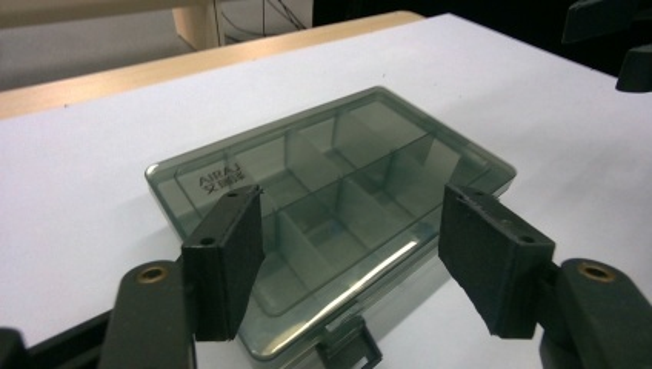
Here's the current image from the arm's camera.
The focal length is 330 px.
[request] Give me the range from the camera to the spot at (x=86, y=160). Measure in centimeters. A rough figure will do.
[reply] 26 centimetres
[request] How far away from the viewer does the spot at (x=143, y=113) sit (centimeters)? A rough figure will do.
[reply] 31 centimetres
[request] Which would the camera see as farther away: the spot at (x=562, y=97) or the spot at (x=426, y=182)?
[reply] the spot at (x=562, y=97)
